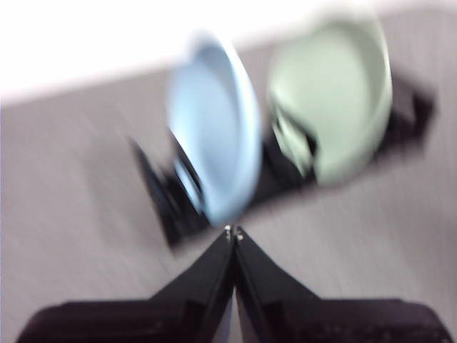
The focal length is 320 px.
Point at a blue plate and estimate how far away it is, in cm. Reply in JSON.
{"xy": [215, 128], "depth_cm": 41.7}
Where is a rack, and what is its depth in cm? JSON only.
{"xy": [414, 115], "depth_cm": 45.3}
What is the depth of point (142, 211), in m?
0.449
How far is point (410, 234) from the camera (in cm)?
39.2
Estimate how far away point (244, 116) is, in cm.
30.3
